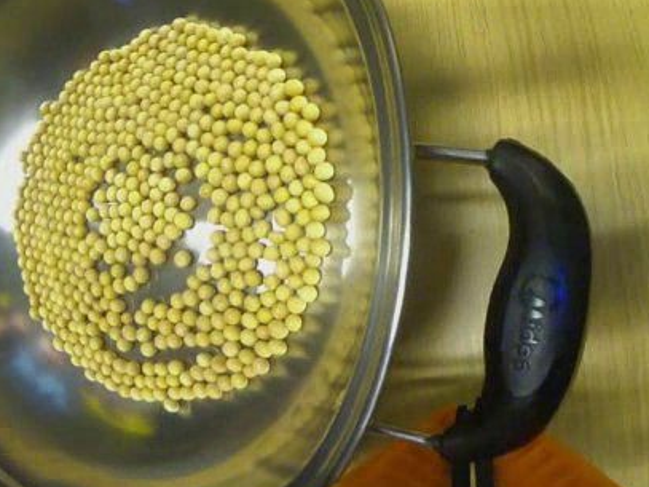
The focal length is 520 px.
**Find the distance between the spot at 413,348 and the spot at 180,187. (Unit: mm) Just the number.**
113

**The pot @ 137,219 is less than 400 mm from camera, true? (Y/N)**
Y

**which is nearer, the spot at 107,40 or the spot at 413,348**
spot at 413,348

